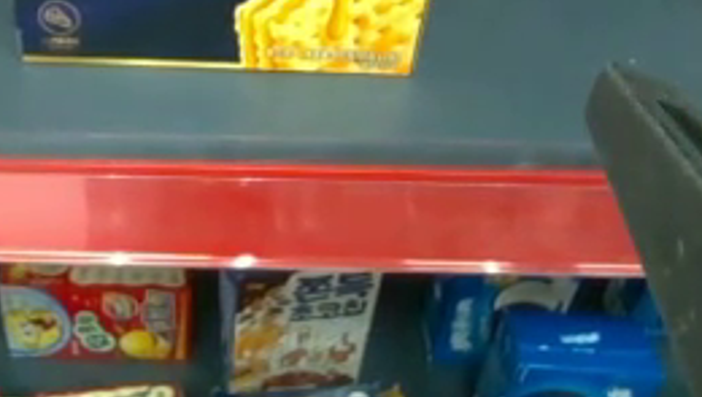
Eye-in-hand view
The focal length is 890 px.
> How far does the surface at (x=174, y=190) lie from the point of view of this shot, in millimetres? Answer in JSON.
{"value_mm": 304}
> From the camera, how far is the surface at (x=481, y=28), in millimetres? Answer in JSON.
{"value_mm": 388}
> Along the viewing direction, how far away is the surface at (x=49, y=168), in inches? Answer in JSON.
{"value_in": 11.6}
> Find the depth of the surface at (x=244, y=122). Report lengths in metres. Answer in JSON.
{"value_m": 0.320}
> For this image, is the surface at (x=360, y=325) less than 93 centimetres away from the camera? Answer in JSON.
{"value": true}
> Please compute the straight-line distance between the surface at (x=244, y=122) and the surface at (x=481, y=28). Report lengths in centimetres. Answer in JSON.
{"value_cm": 12.4}
